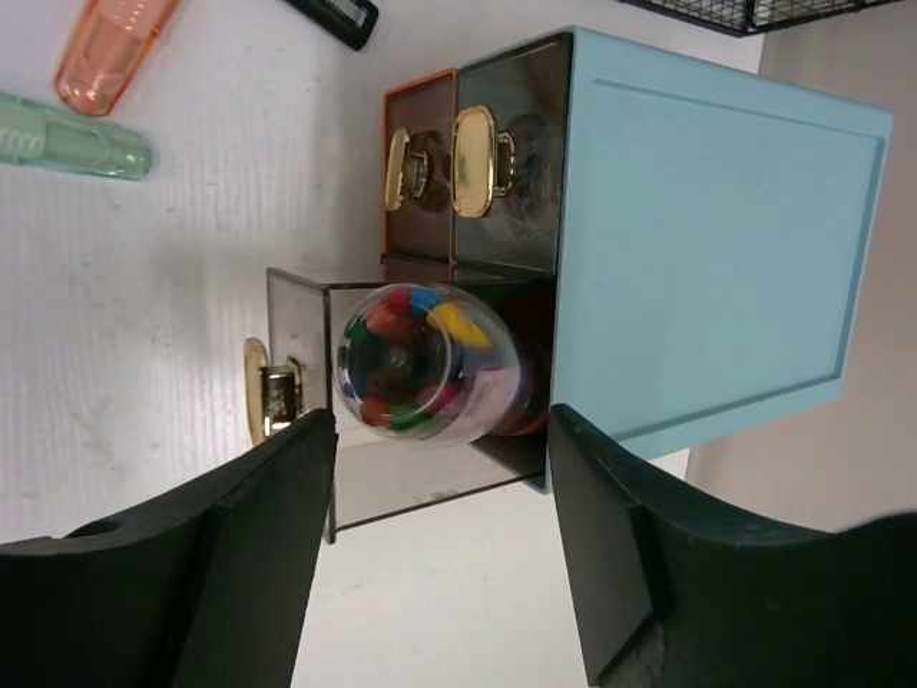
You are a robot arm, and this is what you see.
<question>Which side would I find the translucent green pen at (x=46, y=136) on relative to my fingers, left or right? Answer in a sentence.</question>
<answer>To center on the translucent green pen at (x=46, y=136), the arm must translate left.</answer>
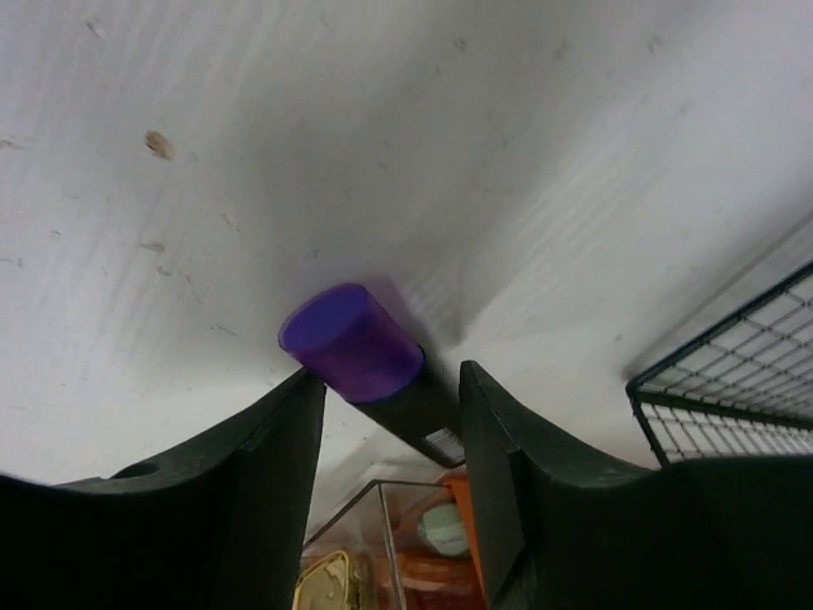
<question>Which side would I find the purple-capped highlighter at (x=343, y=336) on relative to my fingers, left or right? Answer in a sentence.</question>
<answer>To center on the purple-capped highlighter at (x=343, y=336), the arm must translate left.</answer>
